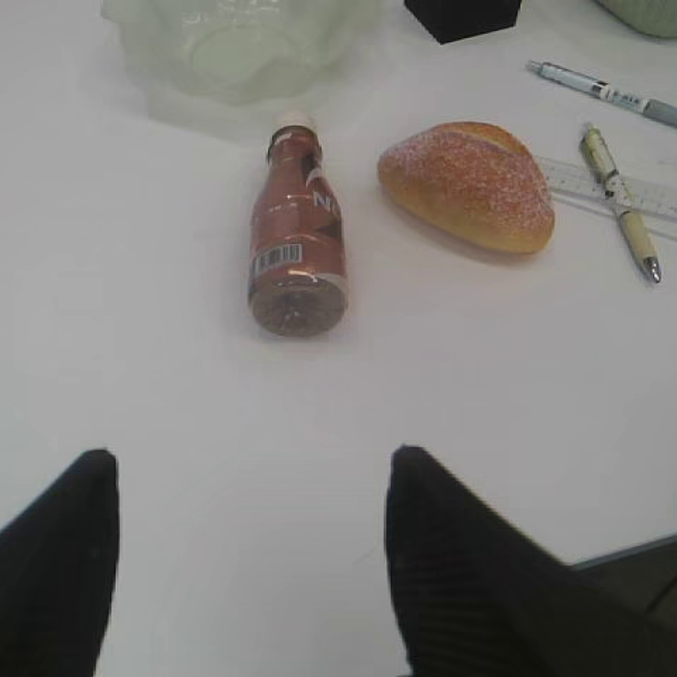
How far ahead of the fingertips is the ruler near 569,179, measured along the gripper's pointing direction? The ruler near 569,179 is 377 mm ahead.
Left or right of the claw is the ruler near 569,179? Should be right.
